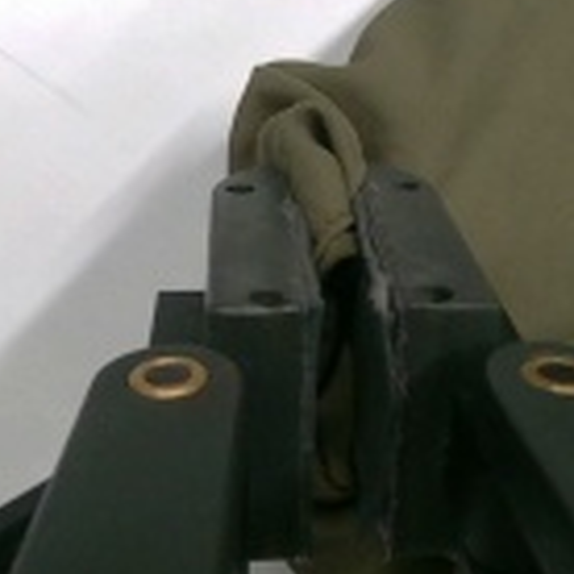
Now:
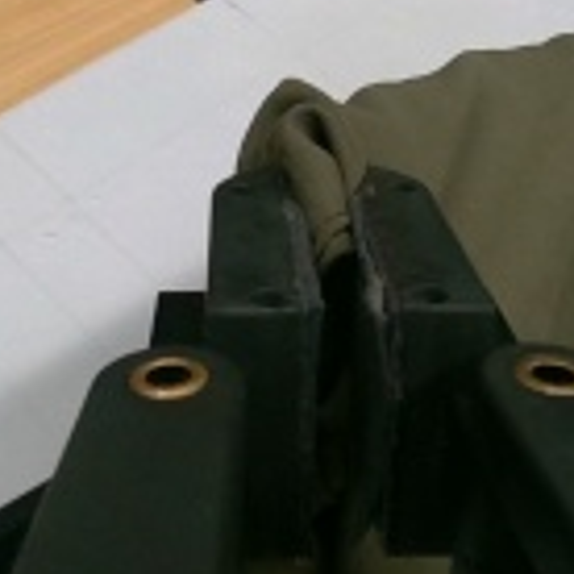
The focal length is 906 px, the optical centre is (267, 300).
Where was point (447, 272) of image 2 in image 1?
on the gripper
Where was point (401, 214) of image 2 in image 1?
on the gripper
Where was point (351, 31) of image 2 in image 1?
out of view
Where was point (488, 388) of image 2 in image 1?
on the gripper
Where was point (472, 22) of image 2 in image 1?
out of view
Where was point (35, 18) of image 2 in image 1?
out of view
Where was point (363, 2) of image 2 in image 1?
out of view
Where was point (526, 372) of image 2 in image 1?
on the gripper
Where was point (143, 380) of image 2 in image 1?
on the gripper
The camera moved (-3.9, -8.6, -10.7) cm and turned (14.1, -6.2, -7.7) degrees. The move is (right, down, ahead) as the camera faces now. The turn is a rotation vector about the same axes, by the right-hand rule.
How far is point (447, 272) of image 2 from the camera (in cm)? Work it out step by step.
Match in image 1: it moves with the camera, so can't triangulate
Depth by eye: about 9.0 cm
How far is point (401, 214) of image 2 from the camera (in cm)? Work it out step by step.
Match in image 1: it moves with the camera, so can't triangulate
Depth by eye: about 10.2 cm
